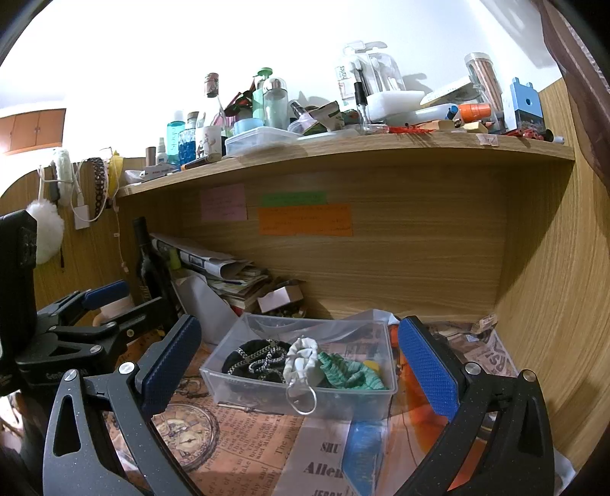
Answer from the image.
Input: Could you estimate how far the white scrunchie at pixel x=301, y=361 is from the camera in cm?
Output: About 27.0 cm
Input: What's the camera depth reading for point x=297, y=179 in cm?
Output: About 44.5 cm
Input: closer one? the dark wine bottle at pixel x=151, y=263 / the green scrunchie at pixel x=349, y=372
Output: The green scrunchie
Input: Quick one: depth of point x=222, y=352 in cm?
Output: About 31.5 cm
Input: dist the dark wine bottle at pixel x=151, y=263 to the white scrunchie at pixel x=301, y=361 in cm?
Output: About 32.3 cm
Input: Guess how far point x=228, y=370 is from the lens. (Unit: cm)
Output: About 28.6 cm
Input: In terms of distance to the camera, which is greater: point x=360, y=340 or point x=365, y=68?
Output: Point x=360, y=340
